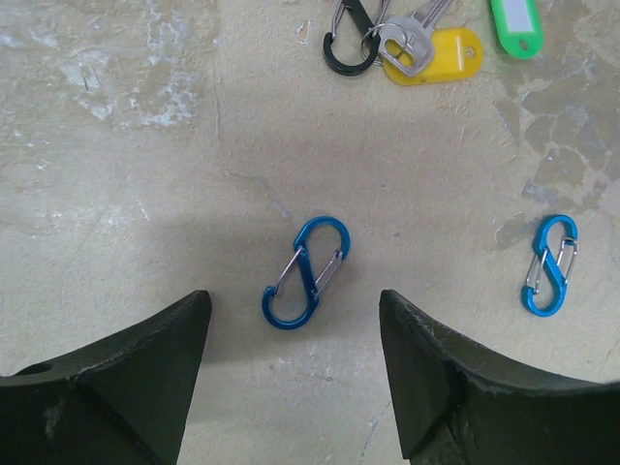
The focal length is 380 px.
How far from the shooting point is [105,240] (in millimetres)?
144

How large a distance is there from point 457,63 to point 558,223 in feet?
0.311

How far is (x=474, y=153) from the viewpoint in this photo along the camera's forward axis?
6.90 inches

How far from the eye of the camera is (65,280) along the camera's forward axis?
142 millimetres

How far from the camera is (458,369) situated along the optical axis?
0.072 meters

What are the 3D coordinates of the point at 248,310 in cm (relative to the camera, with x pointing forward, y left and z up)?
(15.9, 2.8, -3.1)

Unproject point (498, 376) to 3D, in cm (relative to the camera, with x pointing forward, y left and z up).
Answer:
(6.7, -3.3, -2.5)

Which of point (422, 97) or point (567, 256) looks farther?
point (567, 256)

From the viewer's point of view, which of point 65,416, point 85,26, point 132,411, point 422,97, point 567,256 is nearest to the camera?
point 65,416

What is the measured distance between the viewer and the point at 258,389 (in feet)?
0.534

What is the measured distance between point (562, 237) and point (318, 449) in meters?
0.159

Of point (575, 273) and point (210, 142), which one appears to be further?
point (575, 273)

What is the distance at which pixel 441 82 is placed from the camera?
0.552ft

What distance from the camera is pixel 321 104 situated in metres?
0.157

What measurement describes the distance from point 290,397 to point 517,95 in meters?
0.176

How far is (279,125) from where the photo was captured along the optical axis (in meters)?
0.154

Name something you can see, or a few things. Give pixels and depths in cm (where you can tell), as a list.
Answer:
- yellow-tagged key (431, 53): 16.0 cm
- blue S-shaped clip keyring (306, 271)
- black clip (347, 44): 15.7 cm

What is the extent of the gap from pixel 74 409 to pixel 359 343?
126 mm
